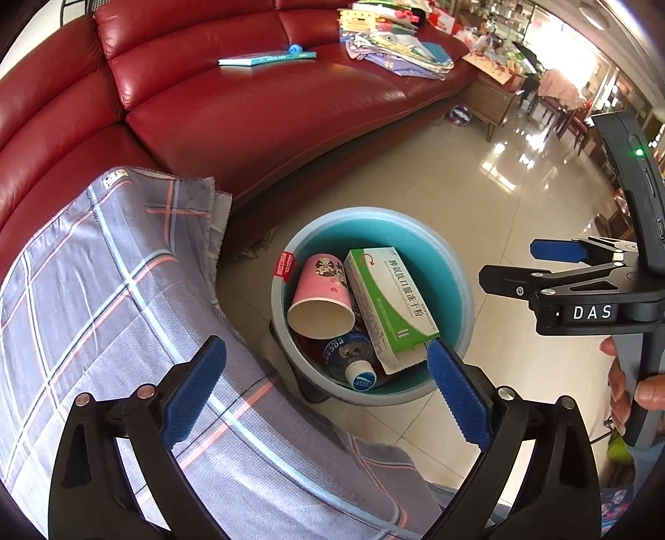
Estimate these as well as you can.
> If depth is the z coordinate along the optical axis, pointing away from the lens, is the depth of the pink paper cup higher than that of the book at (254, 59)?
no
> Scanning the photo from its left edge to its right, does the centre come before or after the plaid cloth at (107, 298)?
after
